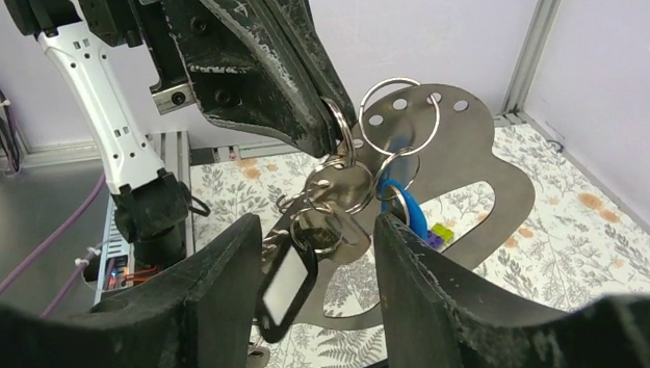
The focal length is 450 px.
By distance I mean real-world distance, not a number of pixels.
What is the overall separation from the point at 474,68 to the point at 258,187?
532mm

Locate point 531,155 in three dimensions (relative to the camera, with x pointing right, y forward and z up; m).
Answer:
(0.399, 0.868, 0.056)

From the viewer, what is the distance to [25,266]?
2.023 feet

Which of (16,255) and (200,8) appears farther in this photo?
(16,255)

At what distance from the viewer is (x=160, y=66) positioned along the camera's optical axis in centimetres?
19.2

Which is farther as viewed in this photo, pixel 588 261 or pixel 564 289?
pixel 588 261

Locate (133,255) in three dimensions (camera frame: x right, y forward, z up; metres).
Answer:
(-0.274, 0.641, -0.101)

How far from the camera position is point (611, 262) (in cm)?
67.7

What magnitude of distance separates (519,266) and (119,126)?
0.574 metres

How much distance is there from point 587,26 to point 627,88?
0.463ft

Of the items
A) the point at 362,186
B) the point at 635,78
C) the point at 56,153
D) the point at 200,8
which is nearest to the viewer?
the point at 362,186

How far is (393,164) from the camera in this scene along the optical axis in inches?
5.96

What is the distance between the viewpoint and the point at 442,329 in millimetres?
67

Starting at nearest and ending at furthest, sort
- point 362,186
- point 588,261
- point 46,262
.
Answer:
1. point 362,186
2. point 46,262
3. point 588,261

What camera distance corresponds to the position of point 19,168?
76.9cm

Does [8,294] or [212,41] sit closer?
[212,41]

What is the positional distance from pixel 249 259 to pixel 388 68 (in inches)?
32.49

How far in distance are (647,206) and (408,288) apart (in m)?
0.847

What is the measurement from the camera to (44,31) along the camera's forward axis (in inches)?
18.15

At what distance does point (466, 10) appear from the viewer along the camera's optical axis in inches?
33.55

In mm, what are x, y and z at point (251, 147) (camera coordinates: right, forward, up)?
(-142, 861, 71)

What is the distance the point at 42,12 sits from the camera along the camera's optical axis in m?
0.452

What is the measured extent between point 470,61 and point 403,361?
931 millimetres
